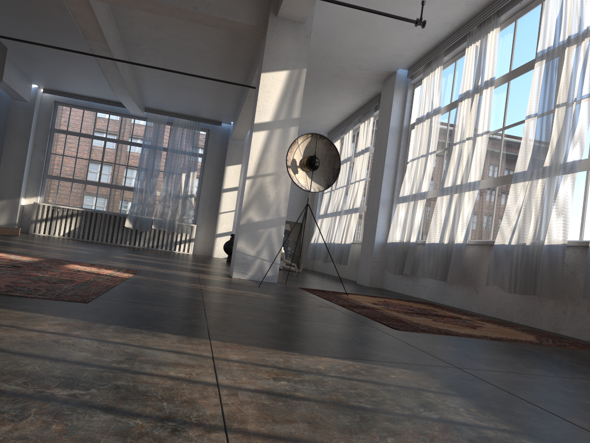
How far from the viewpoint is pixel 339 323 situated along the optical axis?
10.9 ft

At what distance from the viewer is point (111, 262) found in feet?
21.1

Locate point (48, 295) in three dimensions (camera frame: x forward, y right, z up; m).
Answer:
(2.81, -1.48, -0.35)

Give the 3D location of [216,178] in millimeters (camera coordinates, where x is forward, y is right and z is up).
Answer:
(15279, -3007, 1620)

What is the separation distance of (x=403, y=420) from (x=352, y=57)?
8.41 m

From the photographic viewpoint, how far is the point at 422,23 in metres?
6.13

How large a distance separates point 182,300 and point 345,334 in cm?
122

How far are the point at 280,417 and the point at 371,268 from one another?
7977 mm

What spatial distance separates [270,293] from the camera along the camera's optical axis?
4.96 m

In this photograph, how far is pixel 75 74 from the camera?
40.0 feet

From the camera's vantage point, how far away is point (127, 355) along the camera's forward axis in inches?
67.4

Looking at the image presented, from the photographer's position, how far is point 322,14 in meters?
7.53

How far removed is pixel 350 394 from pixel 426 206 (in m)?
6.81

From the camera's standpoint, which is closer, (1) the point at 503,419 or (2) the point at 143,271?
(1) the point at 503,419

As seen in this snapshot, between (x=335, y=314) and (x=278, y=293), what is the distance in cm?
133

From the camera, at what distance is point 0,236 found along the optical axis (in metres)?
9.47

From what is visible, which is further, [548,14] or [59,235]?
[59,235]

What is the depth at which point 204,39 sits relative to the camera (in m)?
9.07

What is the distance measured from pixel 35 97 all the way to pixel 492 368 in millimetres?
14834

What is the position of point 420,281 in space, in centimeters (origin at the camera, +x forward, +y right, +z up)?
(769, 157, -74)

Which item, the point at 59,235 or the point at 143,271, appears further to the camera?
the point at 59,235

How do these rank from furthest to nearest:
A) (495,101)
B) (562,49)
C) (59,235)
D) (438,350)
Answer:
(59,235), (495,101), (562,49), (438,350)

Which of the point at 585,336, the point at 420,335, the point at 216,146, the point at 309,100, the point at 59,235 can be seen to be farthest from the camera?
the point at 216,146
